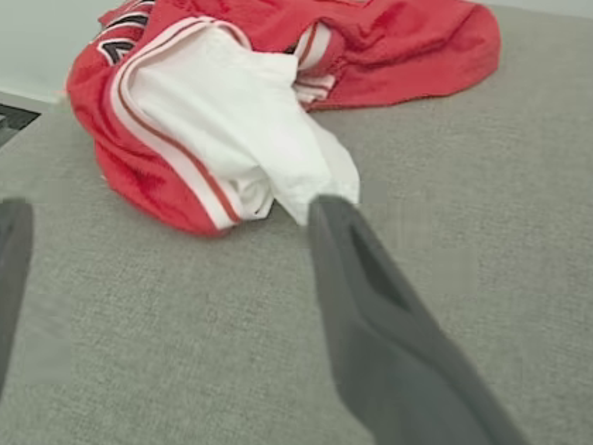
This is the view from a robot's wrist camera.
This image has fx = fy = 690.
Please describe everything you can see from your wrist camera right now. A crumpled red and white piece of fabric, which looks like a sports jersey, lies on a plain grey surface toward the top of the view. Grey gripper fingers show in the foreground, one at the left edge and one reaching up from the bottom. A small part of something dark is visible at the left edge.
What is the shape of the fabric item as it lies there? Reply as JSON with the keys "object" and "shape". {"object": "fabric item", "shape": "irregular, crumpled and folded"}
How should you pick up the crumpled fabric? Pinch a raised fold gently between your fingers and lift slowly so the cloth doesn't slip or snag.
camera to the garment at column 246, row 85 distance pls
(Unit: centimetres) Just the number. 32.6
